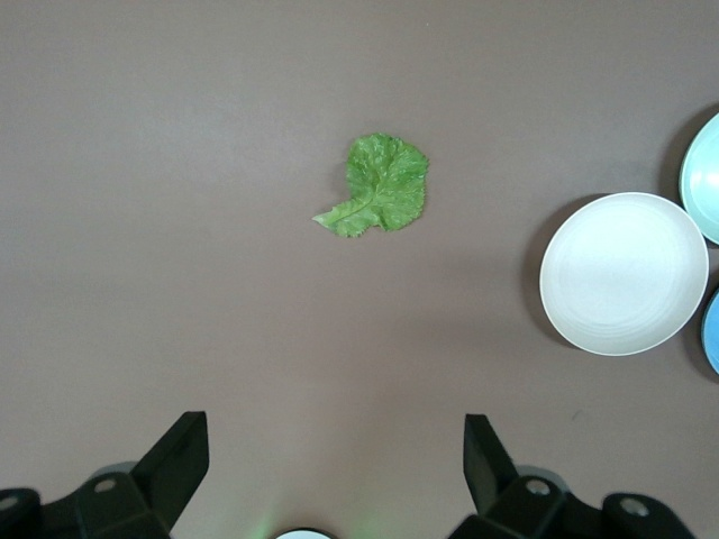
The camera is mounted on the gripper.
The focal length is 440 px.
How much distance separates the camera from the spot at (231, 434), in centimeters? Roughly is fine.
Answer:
Its depth is about 67 cm.
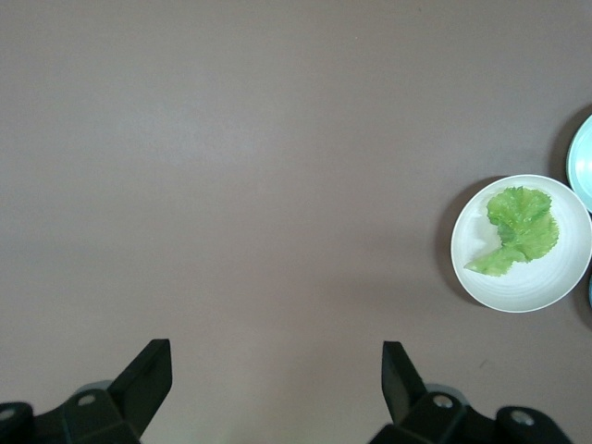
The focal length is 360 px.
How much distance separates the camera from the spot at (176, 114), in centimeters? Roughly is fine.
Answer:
Its depth is about 59 cm.
